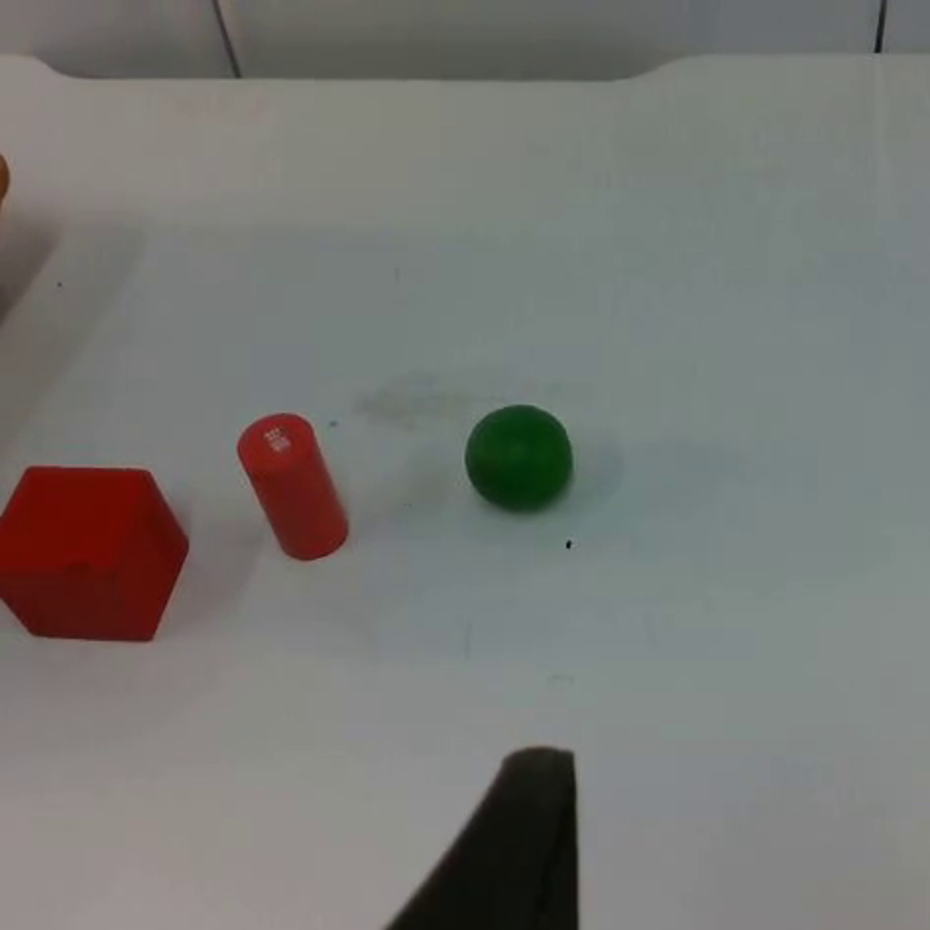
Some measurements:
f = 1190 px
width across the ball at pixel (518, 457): 43 mm.
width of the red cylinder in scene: 27 mm.
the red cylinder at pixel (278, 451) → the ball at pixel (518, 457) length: 91 mm.
